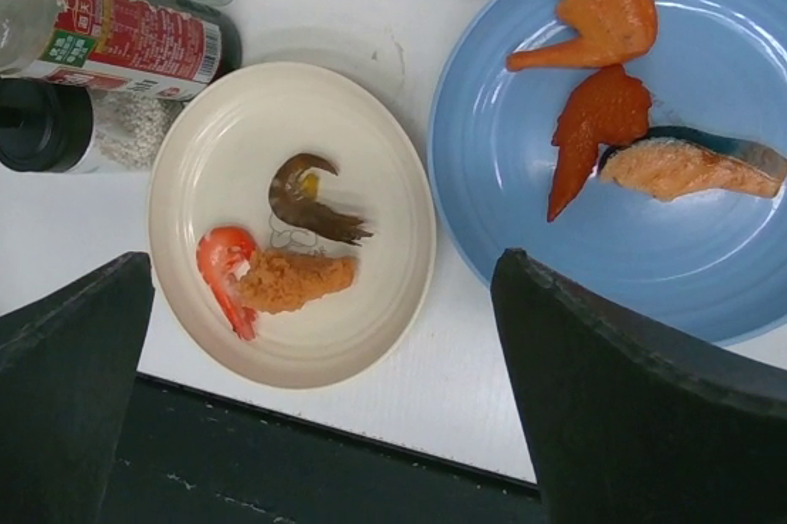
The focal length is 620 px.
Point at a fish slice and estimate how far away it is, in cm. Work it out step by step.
Position in the image: (691, 166)
Opposite edges: (693, 128), (693, 190)
Span in the image = 190 - 128 = 62 px
True span ≈ 3.1 cm
Depth = focal length * true span / span in the image = 620 * 3.1 / 62 = 31.0 cm
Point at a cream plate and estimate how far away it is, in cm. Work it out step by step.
Position in the image: (208, 183)
Opposite edges: (291, 63), (291, 388)
Span in the image = 388 - 63 = 325 px
True span ≈ 19.9 cm
Depth = focal length * true span / span in the image = 620 * 19.9 / 325 = 38.0 cm
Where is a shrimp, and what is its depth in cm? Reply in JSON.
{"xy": [222, 262], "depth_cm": 40.4}
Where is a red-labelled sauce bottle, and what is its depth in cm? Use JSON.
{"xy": [108, 34], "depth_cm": 29.8}
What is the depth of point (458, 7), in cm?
34.6
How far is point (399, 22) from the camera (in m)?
0.361
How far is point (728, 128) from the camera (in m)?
0.290
